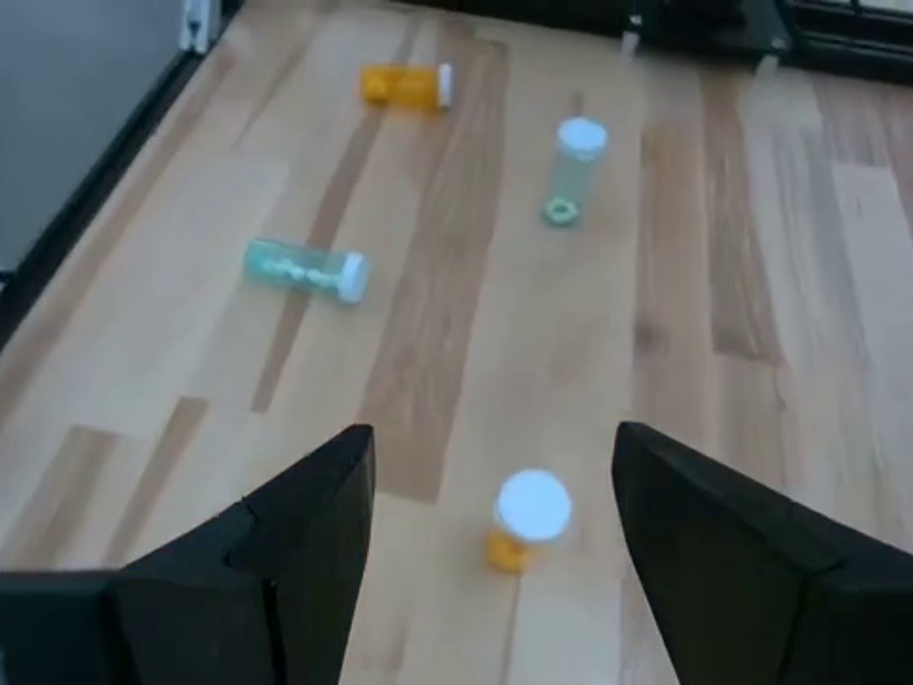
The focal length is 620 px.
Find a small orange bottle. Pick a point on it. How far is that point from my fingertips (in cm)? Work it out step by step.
Where the fingertips would meet: pixel (499, 449), depth ≈ 10.9 cm
Small orange bottle: pixel (396, 84), depth ≈ 42.2 cm
Forward = object depth - fingertip depth = 42.2 - 10.9 = 31.3 cm
Right of the fingertips ≈ -4.0 cm
Down from the fingertips ≈ -19.8 cm
Total distance = sqrt(forward^2 + right^2 + down^2) = sqrt(31.3^2 + (-4.0)^2 + (-19.8)^2) = 37.3 cm
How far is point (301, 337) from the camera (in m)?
0.324
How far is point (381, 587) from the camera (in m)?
0.260
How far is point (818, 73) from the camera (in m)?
0.482
